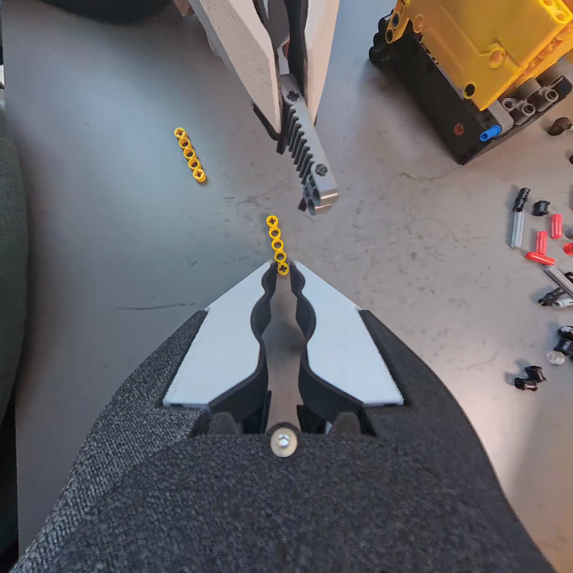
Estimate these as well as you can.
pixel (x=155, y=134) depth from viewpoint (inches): 6
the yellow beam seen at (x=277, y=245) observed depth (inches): 6
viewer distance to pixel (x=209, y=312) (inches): 4
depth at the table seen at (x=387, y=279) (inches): 6
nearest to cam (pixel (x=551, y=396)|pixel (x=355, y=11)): pixel (x=551, y=396)
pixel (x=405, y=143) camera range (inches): 7
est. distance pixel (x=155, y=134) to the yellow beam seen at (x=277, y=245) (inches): 4
